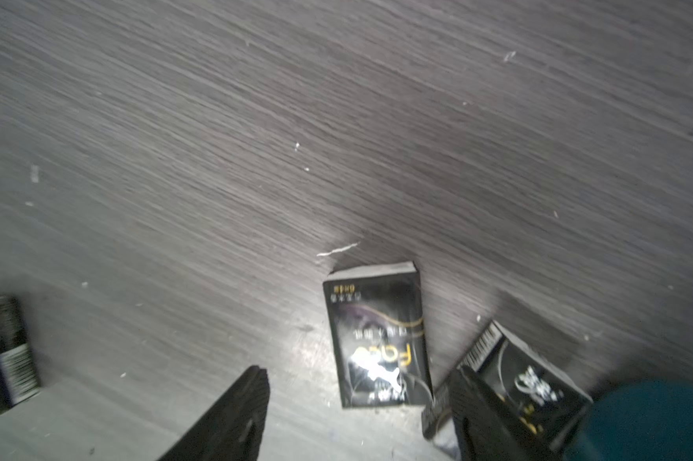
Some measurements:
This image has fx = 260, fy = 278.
- Up/down (gripper camera) from the gripper's centerline to the tilted packet at column 519, row 381: Down.
- forward distance from the gripper tips along the approach axis to the flat rectangular Face packet at column 378, row 336: 1.1in.
